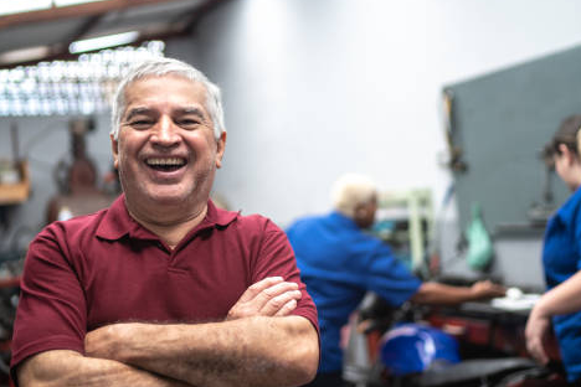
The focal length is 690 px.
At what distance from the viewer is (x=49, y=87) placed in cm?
875

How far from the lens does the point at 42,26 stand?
683 cm

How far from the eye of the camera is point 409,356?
3574 millimetres

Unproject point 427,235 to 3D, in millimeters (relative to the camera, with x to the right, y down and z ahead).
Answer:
(1029, 312, 5227)

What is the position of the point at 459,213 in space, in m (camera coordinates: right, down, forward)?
(1.18, 0.14, 4.87)

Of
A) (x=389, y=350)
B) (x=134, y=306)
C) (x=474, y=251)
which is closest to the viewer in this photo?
(x=134, y=306)

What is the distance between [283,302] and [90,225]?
0.44 metres

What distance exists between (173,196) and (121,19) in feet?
21.7

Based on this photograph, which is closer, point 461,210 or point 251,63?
point 461,210

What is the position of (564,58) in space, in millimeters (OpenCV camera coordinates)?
(1542, -758, 3938)

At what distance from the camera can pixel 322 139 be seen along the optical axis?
21.5ft

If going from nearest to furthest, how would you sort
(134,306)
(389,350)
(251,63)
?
(134,306)
(389,350)
(251,63)

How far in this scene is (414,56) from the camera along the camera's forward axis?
17.1 ft

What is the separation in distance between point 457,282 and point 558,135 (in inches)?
79.5

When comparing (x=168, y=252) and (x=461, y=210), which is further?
(x=461, y=210)

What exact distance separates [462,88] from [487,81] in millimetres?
258

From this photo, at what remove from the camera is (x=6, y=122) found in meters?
8.51

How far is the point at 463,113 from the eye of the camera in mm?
4780

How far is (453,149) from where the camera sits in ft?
16.0

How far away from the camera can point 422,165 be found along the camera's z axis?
17.2 ft

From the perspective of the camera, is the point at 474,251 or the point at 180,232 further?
the point at 474,251

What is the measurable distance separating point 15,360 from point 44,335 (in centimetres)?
7

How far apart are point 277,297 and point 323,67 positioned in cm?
522
